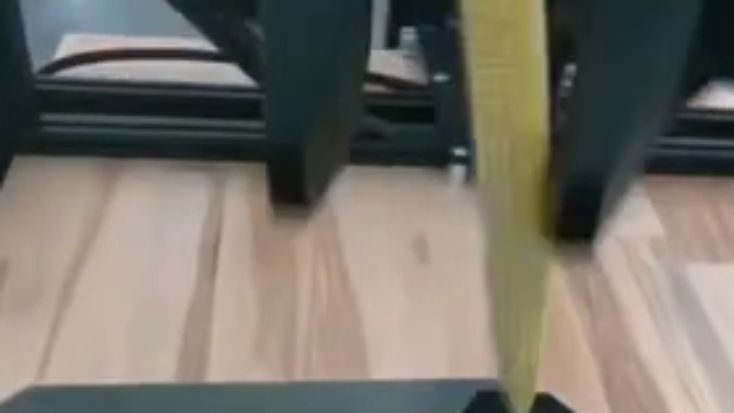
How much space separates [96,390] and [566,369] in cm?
25.8

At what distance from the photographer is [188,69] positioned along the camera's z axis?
2.288 ft

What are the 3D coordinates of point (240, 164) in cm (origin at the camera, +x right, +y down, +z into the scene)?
(-8.8, -2.9, 62.5)

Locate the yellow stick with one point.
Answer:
[495,119]

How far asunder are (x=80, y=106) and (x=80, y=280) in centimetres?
17.7

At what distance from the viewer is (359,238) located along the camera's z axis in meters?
0.56

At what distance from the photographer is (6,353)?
0.47 meters

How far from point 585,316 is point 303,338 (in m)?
0.17

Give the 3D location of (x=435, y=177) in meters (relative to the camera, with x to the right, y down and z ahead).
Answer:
(0.051, -0.020, 0.627)

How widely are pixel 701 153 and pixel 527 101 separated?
61.6 cm

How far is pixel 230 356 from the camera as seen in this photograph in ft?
1.55

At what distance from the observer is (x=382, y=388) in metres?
0.46

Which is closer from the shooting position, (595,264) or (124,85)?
(595,264)

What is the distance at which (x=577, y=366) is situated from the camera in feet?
1.59

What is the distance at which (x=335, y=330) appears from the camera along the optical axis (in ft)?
1.63

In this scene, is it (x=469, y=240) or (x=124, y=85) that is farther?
(x=124, y=85)

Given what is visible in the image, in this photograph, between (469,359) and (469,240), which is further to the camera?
(469,240)

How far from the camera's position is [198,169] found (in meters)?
0.61
